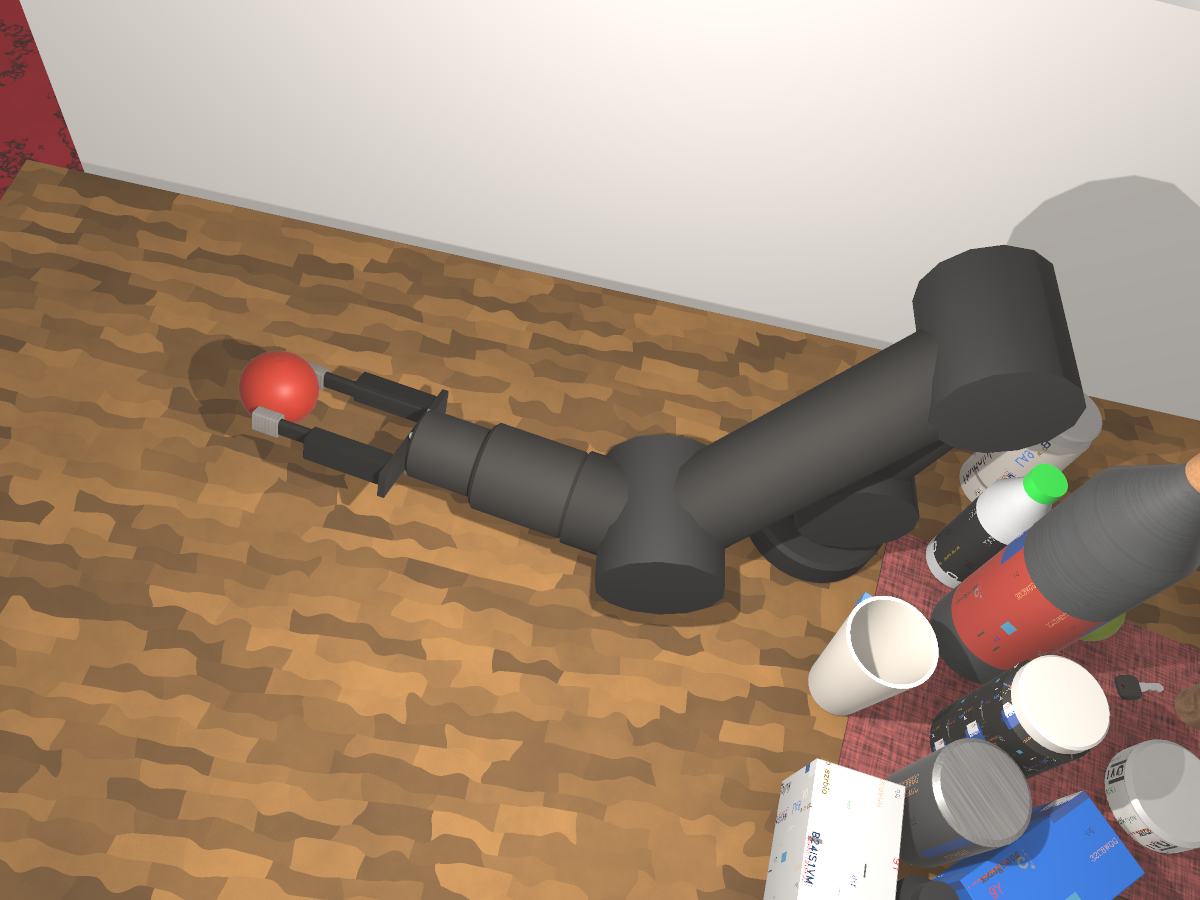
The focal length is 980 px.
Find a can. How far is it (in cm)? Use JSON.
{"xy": [961, 803], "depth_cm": 67.6}
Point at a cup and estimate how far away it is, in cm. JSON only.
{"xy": [881, 649], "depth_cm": 79.3}
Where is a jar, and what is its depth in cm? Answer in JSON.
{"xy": [1031, 714], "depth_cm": 68.3}
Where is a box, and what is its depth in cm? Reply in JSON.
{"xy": [1051, 859], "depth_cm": 70.1}
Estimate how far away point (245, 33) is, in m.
0.913
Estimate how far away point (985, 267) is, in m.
0.654
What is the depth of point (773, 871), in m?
0.726
